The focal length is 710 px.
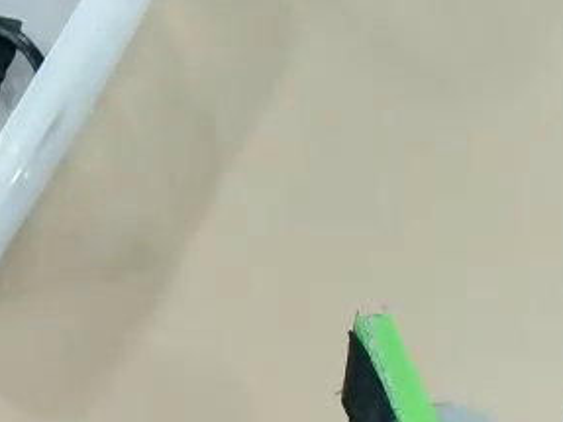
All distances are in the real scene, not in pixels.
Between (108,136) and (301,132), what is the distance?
131 millimetres

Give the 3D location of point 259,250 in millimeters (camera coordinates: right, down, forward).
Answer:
(-13, 25, 458)

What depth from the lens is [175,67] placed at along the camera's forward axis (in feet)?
1.579

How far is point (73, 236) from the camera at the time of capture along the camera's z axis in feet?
1.521

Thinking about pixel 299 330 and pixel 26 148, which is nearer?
pixel 26 148

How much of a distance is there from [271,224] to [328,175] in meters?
0.049

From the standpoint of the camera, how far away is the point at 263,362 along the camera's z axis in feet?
1.464

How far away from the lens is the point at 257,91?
0.476 meters

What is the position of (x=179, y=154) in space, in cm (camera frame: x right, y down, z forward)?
(-6.8, -3.8, 47.0)

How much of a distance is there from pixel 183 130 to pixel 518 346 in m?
0.265

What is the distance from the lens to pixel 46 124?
38.6 cm

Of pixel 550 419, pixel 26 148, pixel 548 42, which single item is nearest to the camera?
pixel 26 148

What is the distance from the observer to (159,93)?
47.8 centimetres

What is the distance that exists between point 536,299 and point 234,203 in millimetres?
209

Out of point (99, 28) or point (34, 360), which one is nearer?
point (99, 28)

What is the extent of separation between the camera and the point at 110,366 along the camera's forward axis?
0.448m

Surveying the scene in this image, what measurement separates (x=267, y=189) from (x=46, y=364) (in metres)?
0.188

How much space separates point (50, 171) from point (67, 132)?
1.17 inches

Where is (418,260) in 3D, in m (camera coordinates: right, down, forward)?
(0.089, 0.032, 0.454)

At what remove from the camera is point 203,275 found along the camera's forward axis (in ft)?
1.497

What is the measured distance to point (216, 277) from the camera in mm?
456

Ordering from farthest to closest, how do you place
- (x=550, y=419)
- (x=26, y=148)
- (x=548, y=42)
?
(x=548, y=42) > (x=550, y=419) > (x=26, y=148)

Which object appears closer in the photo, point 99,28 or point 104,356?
point 99,28
